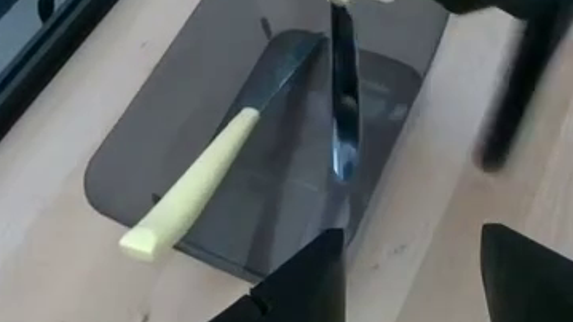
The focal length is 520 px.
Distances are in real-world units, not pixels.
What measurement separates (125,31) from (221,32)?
0.076 m

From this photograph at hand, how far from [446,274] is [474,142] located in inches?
3.53

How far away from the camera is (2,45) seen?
5.251 feet

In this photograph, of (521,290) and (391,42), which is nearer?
(521,290)

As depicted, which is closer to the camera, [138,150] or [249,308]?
[249,308]

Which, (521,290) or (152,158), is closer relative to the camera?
(521,290)

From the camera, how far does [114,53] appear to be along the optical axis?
408mm

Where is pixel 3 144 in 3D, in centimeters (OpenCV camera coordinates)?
(-19.5, -1.2, 39.1)

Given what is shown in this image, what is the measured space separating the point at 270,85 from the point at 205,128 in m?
0.054

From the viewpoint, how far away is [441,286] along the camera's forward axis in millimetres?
294

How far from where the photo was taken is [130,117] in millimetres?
381

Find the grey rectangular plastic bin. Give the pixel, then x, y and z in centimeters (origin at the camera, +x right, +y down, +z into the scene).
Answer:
(173, 125), at (-7.6, -2.5, 37.2)

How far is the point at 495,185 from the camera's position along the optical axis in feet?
1.023

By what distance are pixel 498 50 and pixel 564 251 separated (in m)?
0.148

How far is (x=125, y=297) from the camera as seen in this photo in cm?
32.8

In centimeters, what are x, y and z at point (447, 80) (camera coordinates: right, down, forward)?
(11.3, -5.6, 34.9)

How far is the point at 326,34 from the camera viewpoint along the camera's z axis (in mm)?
378

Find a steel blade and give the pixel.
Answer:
(342,101)

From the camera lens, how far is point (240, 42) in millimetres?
391
